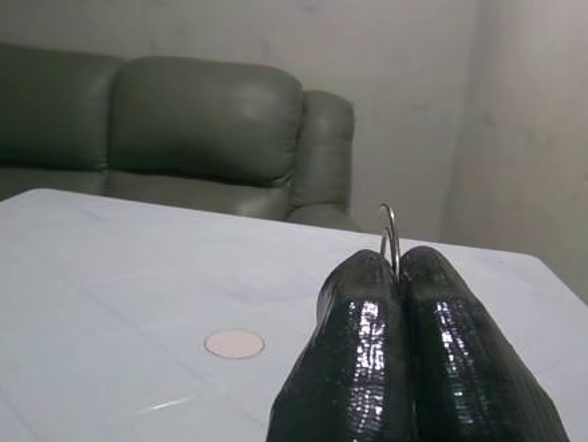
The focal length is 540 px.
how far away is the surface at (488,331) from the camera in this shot 69 millimeters.
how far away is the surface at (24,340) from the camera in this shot 444 millimeters.
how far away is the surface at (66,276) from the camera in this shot 569 millimeters.
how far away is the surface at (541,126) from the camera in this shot 1101 millimeters.
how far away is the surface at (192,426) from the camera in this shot 357 millimeters.
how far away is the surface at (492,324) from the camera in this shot 71 millimeters.
